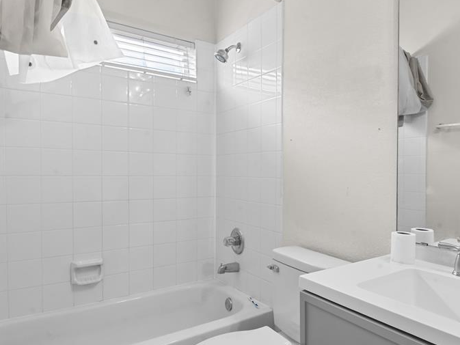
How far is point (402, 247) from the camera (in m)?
1.028
